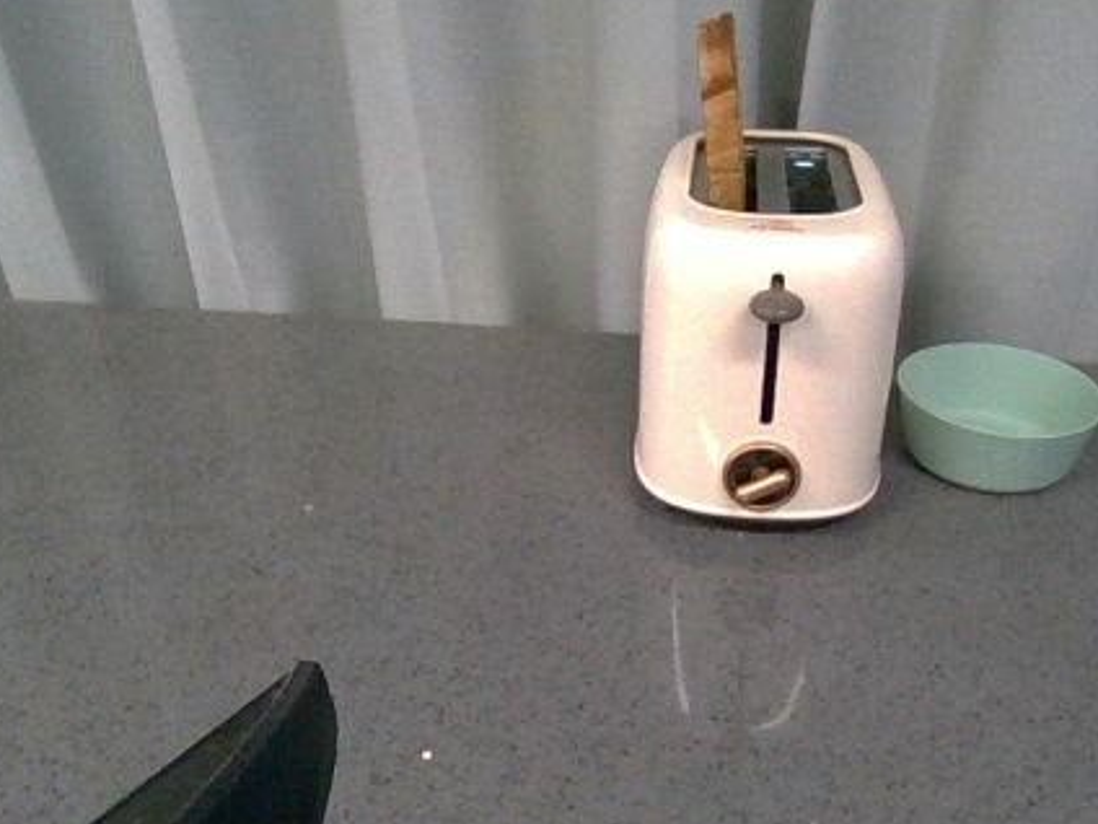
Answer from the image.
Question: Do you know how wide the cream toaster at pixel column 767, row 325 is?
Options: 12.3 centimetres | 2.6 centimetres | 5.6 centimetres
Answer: 12.3 centimetres

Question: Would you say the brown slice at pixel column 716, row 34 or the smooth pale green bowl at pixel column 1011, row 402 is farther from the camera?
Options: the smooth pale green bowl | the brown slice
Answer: the smooth pale green bowl

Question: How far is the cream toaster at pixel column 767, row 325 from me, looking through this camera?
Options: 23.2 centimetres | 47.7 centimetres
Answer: 47.7 centimetres

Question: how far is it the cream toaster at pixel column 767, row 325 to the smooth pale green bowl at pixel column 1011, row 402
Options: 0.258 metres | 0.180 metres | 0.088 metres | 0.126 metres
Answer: 0.258 metres

